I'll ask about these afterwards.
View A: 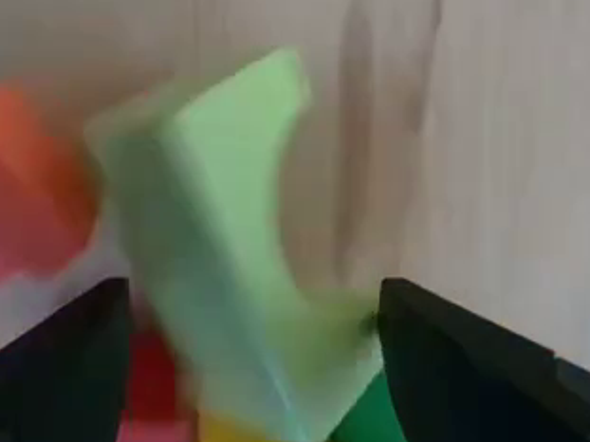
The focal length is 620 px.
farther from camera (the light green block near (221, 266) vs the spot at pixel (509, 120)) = the spot at pixel (509, 120)
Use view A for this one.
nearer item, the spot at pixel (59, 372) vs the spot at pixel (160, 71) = the spot at pixel (59, 372)
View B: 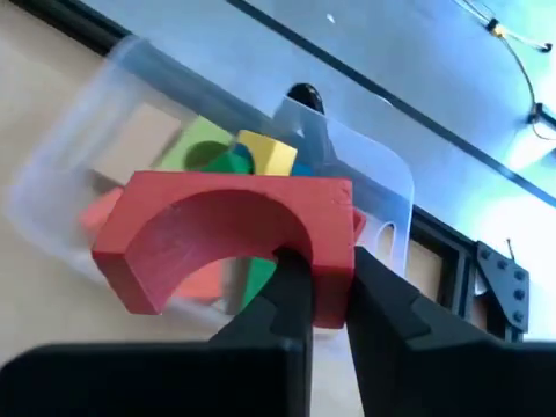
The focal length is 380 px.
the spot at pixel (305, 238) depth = 9.7 centimetres
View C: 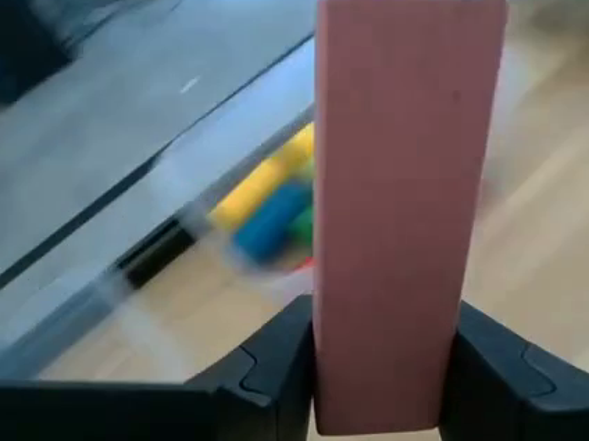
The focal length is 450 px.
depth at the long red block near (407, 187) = 6.9 centimetres
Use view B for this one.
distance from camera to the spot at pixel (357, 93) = 167.1 centimetres
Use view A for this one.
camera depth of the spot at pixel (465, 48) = 12.3 centimetres
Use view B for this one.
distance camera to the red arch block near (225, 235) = 11.8 centimetres
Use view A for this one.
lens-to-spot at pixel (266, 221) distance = 9.2 centimetres
